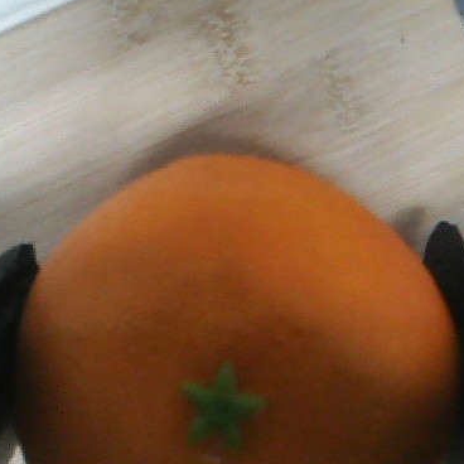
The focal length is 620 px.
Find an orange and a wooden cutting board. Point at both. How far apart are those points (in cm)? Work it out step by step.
Orange: pixel (238, 261), depth ≈ 8.6 cm
Wooden cutting board: pixel (303, 39), depth ≈ 14.2 cm
Difference across the image ≈ 4.4 cm
Depth difference = 14.2 − 8.6 = 5.6 cm
Distance = √(difference across the image² + depth difference²) = √(4.4² + 5.6²) = 7.1 cm
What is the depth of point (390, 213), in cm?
14.1
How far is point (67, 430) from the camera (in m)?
0.083
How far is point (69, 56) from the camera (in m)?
0.143
